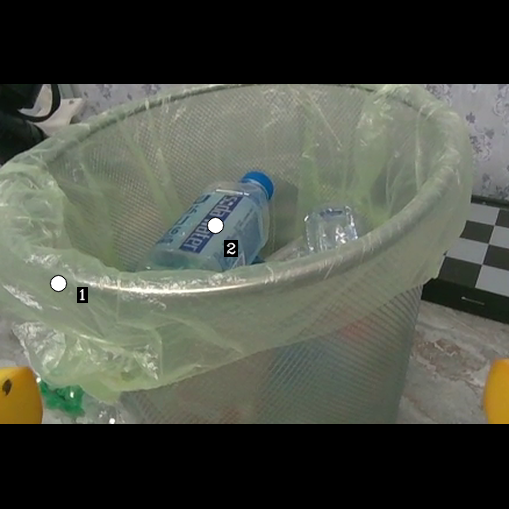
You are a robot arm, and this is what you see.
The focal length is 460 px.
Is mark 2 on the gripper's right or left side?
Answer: For mark 2, it's left.
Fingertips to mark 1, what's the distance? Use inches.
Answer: Around 5.3 inches, I'd say.
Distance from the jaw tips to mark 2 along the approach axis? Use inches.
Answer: Around 8.8 inches forward.
